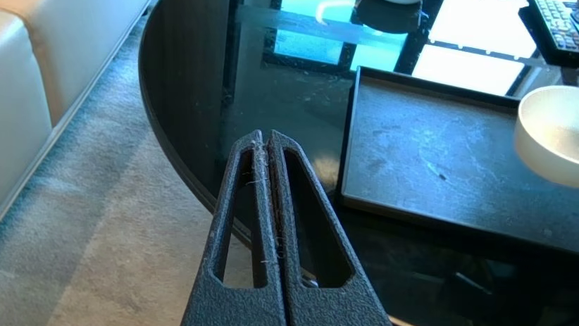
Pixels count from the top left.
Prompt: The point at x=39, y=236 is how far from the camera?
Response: 0.884 m

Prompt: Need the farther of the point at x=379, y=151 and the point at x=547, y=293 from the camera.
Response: the point at x=379, y=151

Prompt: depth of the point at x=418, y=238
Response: 0.484 m

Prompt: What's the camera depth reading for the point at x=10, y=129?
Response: 0.732 m

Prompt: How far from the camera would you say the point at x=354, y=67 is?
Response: 0.687 m

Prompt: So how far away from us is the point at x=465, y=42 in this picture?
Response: 0.789 m

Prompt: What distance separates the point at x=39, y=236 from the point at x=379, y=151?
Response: 0.719 m

